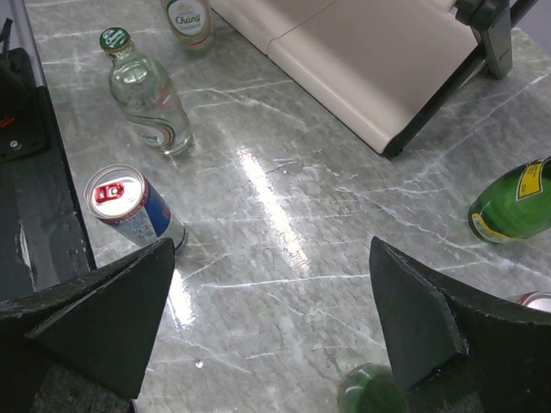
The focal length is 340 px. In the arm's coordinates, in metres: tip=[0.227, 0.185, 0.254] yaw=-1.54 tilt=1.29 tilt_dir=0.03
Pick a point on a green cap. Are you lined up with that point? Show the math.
Green cap: at (115, 38)
Spot straight below the gripper: (282, 309)
Gap right in the image ~ -0.148 m
Gap up in the image ~ 0.218 m
Image right, in the arm's axes = (cos(yaw), sin(yaw)) = (cos(-1.54), sin(-1.54)) = (0.031, -1.000)
Image up, in the arm's axes = (-sin(yaw), cos(yaw)) = (1.000, 0.031)
Move = gap right * image right + gap up * image up = -0.148 * (0.031, -1.000) + 0.218 * (1.000, 0.031) = (0.213, 0.155) m
Goal = tip + move = (0.227, 0.185) + (0.213, 0.155) = (0.440, 0.340) m
Distance to move = sqrt(0.213**2 + 0.155**2) = 0.263 m
Lined up (within 0.02 m)? 0.263 >= 0.02, so no
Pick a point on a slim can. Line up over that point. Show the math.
Slim can: at (121, 198)
Spot straight below the gripper: (282, 309)
Gap right in the image ~ -0.133 m
Gap up in the image ~ 0.075 m
Image right, in the arm's axes = (cos(yaw), sin(yaw)) = (cos(-1.54), sin(-1.54)) = (0.031, -1.000)
Image up, in the arm's axes = (-sin(yaw), cos(yaw)) = (1.000, 0.031)
Move = gap right * image right + gap up * image up = -0.133 * (0.031, -1.000) + 0.075 * (1.000, 0.031) = (0.071, 0.135) m
Goal = tip + move = (0.227, 0.185) + (0.071, 0.135) = (0.298, 0.320) m
Distance to move = sqrt(0.071**2 + 0.135**2) = 0.153 m
Lined up before the move (within 0.02 m)? 0.153 >= 0.02, so no
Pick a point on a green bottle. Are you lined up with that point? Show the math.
Green bottle: at (511, 211)
Spot straight below the gripper: (282, 309)
Gap right in the image ~ 0.230 m
Gap up in the image ~ 0.085 m
Image right, in the arm's axes = (cos(yaw), sin(yaw)) = (cos(-1.54), sin(-1.54)) = (0.031, -1.000)
Image up, in the arm's axes = (-sin(yaw), cos(yaw)) = (1.000, 0.031)
Move = gap right * image right + gap up * image up = 0.230 * (0.031, -1.000) + 0.085 * (1.000, 0.031) = (0.092, -0.227) m
Goal = tip + move = (0.227, 0.185) + (0.092, -0.227) = (0.319, -0.042) m
Distance to move = sqrt(0.092**2 + (-0.227)**2) = 0.245 m
Lined up (within 0.02 m)? 0.245 >= 0.02, so no
